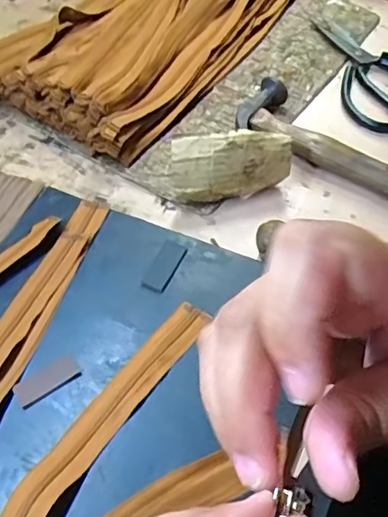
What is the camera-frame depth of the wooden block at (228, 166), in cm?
50.2
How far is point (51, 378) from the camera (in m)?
0.406
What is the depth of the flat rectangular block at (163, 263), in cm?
46.0
